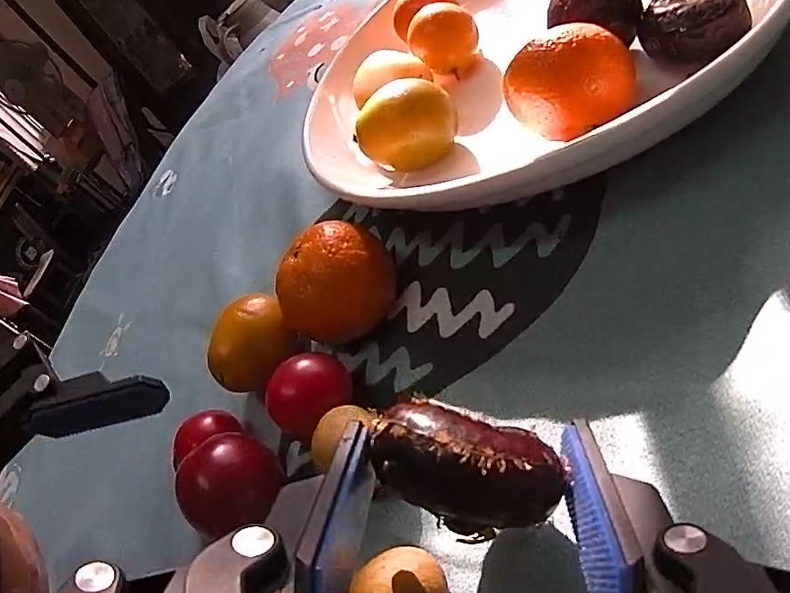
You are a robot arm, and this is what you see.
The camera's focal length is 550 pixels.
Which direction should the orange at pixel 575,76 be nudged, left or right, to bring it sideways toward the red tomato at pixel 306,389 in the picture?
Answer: left
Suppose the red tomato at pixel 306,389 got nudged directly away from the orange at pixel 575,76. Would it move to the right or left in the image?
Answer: left
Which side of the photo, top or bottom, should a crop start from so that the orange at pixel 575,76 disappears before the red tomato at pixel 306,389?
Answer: top
